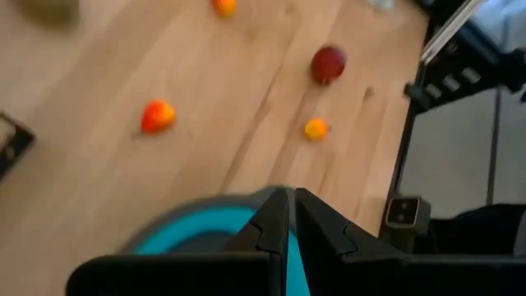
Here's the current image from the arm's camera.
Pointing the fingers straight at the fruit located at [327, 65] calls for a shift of 7.2 cm to the right and 4.2 cm up.
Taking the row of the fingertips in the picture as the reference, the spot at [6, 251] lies below it.
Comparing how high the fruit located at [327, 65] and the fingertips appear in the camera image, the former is higher.
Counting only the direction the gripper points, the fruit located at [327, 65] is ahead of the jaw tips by 27.4 cm.
